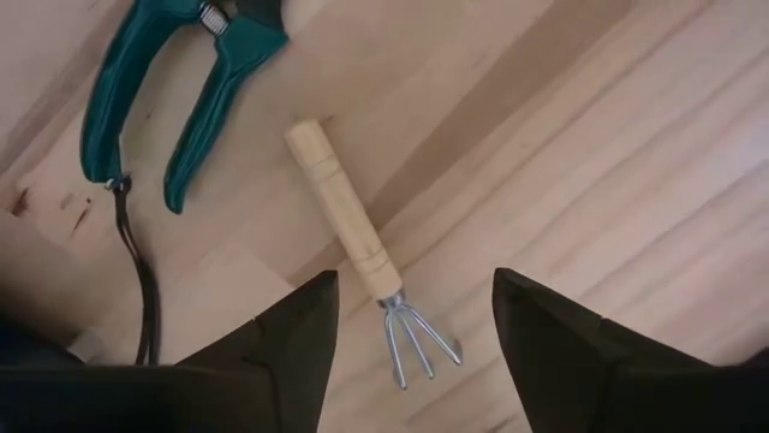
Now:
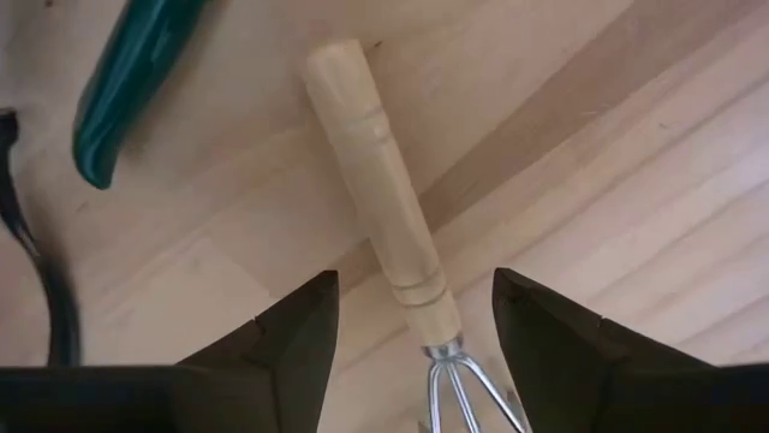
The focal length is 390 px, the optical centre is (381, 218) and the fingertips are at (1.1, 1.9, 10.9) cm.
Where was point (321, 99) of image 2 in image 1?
[297, 153]
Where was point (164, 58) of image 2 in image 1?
[211, 138]
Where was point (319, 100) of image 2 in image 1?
[296, 154]
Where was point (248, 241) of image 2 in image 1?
[262, 240]
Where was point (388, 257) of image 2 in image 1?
[348, 244]
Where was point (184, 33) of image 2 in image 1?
[222, 120]
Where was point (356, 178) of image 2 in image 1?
[322, 196]
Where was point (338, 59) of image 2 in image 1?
[305, 131]
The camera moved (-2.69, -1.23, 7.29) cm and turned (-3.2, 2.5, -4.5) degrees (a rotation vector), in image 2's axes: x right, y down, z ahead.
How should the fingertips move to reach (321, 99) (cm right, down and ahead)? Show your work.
Same point in image 1: (297, 153)
Lens distortion: small
With the camera's turn undone = (297, 153) rotated by (3.2, -2.5, 4.5) degrees = (284, 122)
Disparity in x = 284 − 321 = -37 px
Pixels from centre = 284 − 381 = -97 px
Depth = (focal length × move right − pixels from centre × move ahead) / disparity = (390 × (-2.69) − (-97) × 7.29) / (-37) = (-1049.1 − (-707.13)) / (-37) = -341.97 / (-37) = 9.2 cm
Right of the camera = (x − centre x) × depth / focal length = (321 − 381) × 9.2 / 390 = -1.4 cm
Down from the camera = (y − centre y) × depth / focal length = (99 − 218) × 9.2 / 390 = -2.8 cm
From the fingertips = (right, down, depth) − fingertips = (-1.4, -2.8, 9.2) − (1.1, 1.9, 10.9) = (-2.5, -4.7, -1.7) cm
Would closing now pinch that exact spot? no
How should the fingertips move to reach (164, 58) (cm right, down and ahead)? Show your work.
Same point in image 1: (211, 138)
Lens distortion: small
With the camera's turn undone = (211, 138) rotated by (3.2, -2.5, 4.5) degrees = (196, 99)
Disparity in y = 99 − 58 = 41 px
Pixels from centre = 99 − 218 = -119 px
Depth = (focal length × move down − pixels from centre × move ahead) / disparity = (390 × (-1.23) − (-119) × 7.29) / 41 = (-479.7 − (-867.51)) / 41 = 387.81 / 41 = 9.5 cm
Right of the camera = (x − centre x) × depth / focal length = (164 − 381) × 9.5 / 390 = -5.3 cm
Down from the camera = (y − centre y) × depth / focal length = (58 − 218) × 9.5 / 390 = -3.9 cm
From the fingertips = (right, down, depth) − fingertips = (-5.3, -3.9, 9.5) − (1.1, 1.9, 10.9) = (-6.4, -5.8, -1.4) cm
Would closing now pinch that exact spot? no
